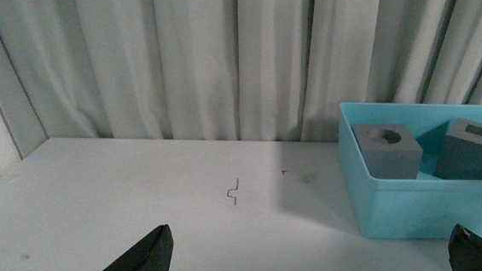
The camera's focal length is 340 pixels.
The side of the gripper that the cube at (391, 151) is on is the right.
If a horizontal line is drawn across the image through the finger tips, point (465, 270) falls below it.
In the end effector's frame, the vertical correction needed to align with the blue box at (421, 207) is 19.4 cm down.
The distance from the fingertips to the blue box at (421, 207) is 36.3 cm.
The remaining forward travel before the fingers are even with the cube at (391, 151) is 35.0 cm.
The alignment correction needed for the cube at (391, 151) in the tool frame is 16.2 cm right and 16.8 cm down.
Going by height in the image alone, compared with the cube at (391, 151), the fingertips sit lower.
